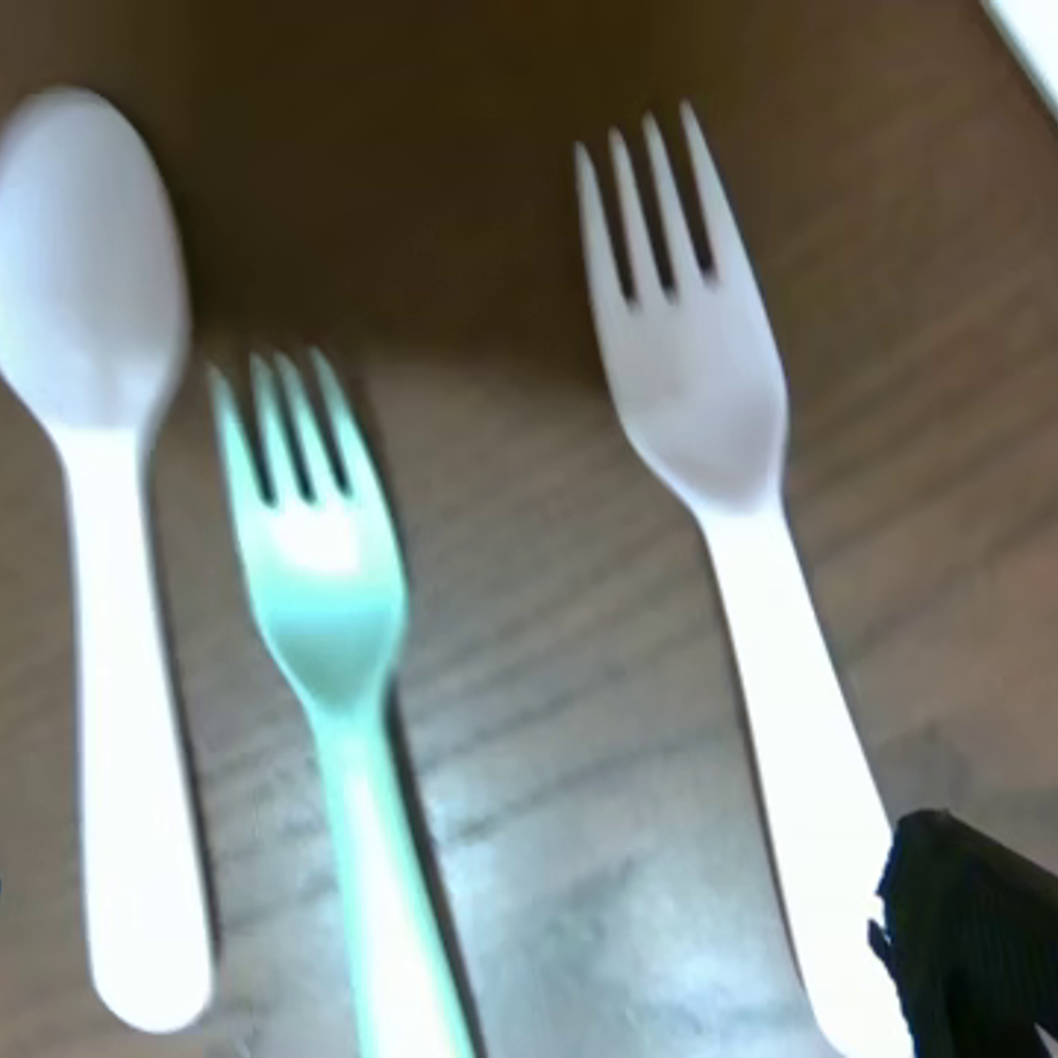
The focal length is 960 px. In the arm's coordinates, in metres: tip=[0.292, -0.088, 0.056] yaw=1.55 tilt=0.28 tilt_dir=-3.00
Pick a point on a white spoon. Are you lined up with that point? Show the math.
White spoon: at (74, 254)
Where the gripper would land: (448, 669)
Gap right in the image ≈ -0.059 m
Gap up in the image ≈ 0.068 m
Image right, in the arm's axes = (cos(yaw), sin(yaw)) = (cos(1.55), sin(1.55)) = (0.021, 1.000)
Image up, in the arm's axes = (-sin(yaw), cos(yaw)) = (-1.000, 0.021)
Move = gap right × image right + gap up × image up = -0.059 × (0.021, 1.000) + 0.068 × (-1.000, 0.021) = (-0.069, -0.058) m
New position = tip + move = (0.292, -0.088) + (-0.069, -0.058) = (0.223, -0.146) m
Distance to move = √((-0.069)² + (-0.058)²) = 0.090 m
Lined up (within 0.02 m)? 0.090 ≥ 0.02, so no
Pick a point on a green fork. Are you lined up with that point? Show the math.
Green fork: at (324, 571)
Where the gripper would land: (448, 669)
Gap right in the image ≈ -0.020 m
Gap up in the image ≈ 0.018 m
Image right, in the arm's axes = (cos(yaw), sin(yaw)) = (cos(1.55), sin(1.55)) = (0.021, 1.000)
Image up, in the arm's axes = (-sin(yaw), cos(yaw)) = (-1.000, 0.021)
Move = gap right × image right + gap up × image up = -0.020 × (0.021, 1.000) + 0.018 × (-1.000, 0.021) = (-0.018, -0.020) m
New position = tip + move = (0.292, -0.088) + (-0.018, -0.020) = (0.274, -0.108) m
Distance to move = √((-0.018)² + (-0.020)²) = 0.027 m
Lined up (within 0.02 m)? 0.027 ≥ 0.02, so no
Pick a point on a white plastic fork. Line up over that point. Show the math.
White plastic fork: at (689, 348)
Where the gripper would land: (448, 669)
Gap right in the image ≈ 0.037 m
Gap up in the image ≈ 0.054 m
Image right, in the arm's axes = (cos(yaw), sin(yaw)) = (cos(1.55), sin(1.55)) = (0.021, 1.000)
Image up, in the arm's axes = (-sin(yaw), cos(yaw)) = (-1.000, 0.021)
Move = gap right × image right + gap up × image up = 0.037 × (0.021, 1.000) + 0.054 × (-1.000, 0.021) = (-0.053, 0.038) m
New position = tip + move = (0.292, -0.088) + (-0.053, 0.038) = (0.239, -0.050) m
Distance to move = √((-0.053)² + 0.038²) = 0.065 m
Already lined up (within 0.02 m)? 0.065 ≥ 0.02, so no
